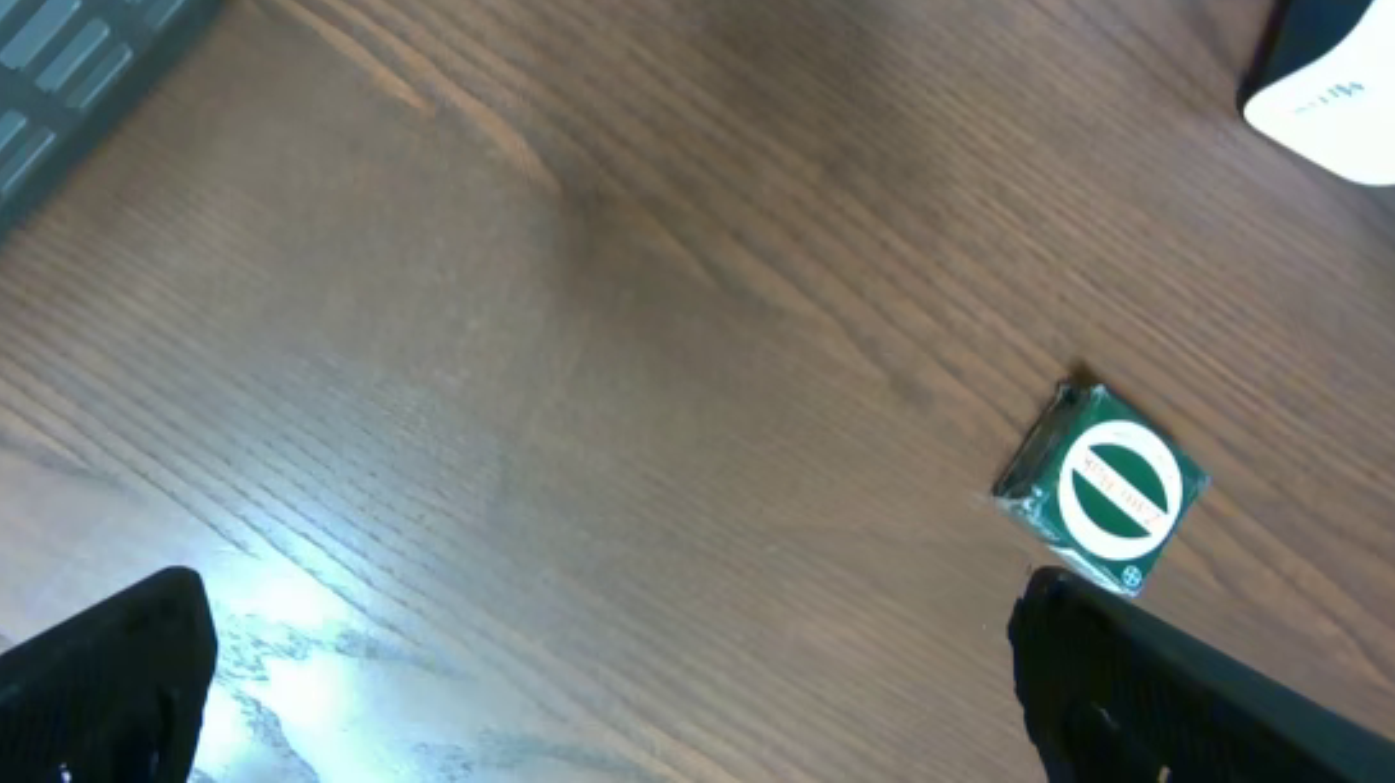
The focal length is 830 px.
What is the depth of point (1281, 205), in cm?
39.0
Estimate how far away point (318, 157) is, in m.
0.328
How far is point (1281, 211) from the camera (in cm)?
38.9
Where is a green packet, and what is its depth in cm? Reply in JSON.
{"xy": [1101, 484], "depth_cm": 34.3}
